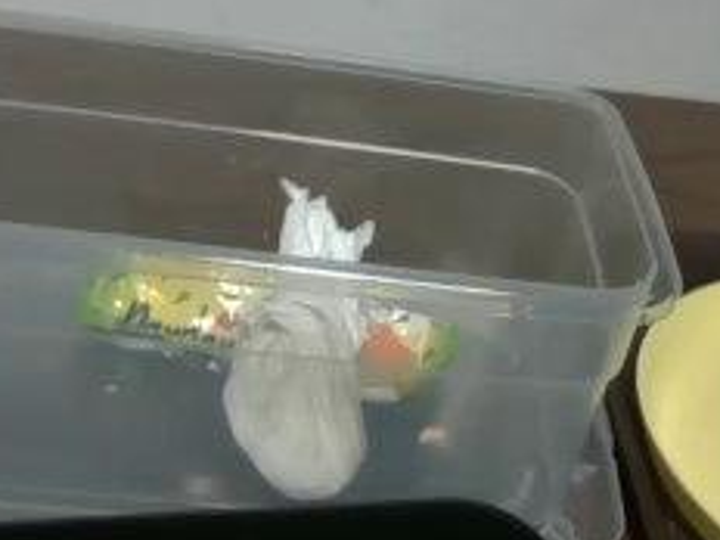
**What's the distance from my viewpoint to the spot at pixel (197, 172)?
A. 751 mm
B. 383 mm**
B

**From the camera, how far is the spot at pixel (159, 159)?
A. 381 mm
B. 777 mm
C. 1584 mm**
A

**Which is farther away in this picture, the spot at pixel (206, 181) or the spot at pixel (445, 538)?
A. the spot at pixel (445, 538)
B. the spot at pixel (206, 181)**
B

**What is the depth value of the spot at pixel (215, 411)?
A. 783 mm
B. 285 mm
C. 1298 mm
D. 472 mm**
B

**does the spot at pixel (634, 91) sit closer to the lens than the spot at pixel (166, 76) does
A. Yes
B. No**
B

**Distance, the spot at pixel (445, 538) to the spot at pixel (215, 411)?
A. 29 mm
B. 46 mm
C. 19 mm
D. 72 mm**
D

**From the spot at pixel (166, 76), how far is the spot at pixel (634, 91)?
A. 730 mm
B. 353 mm**
B

